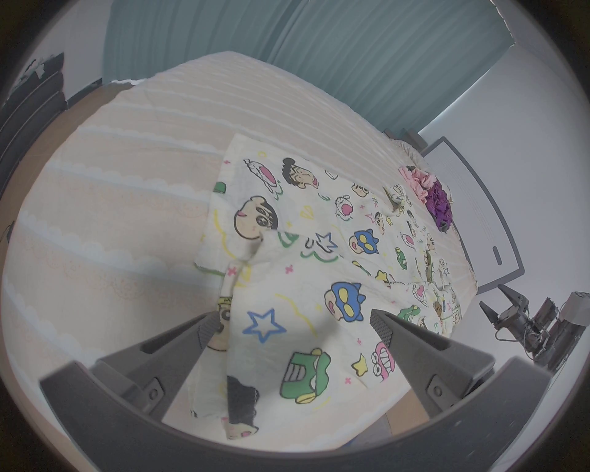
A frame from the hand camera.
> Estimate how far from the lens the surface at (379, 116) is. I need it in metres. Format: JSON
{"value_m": 1.315}
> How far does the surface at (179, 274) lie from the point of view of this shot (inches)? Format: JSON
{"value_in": 4.1}
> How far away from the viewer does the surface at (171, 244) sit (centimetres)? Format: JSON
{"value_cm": 11.0}
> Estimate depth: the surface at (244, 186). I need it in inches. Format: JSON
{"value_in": 6.3}
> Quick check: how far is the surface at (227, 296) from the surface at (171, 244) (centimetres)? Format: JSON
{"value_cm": 6.4}
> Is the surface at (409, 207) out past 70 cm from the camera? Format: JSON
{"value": false}
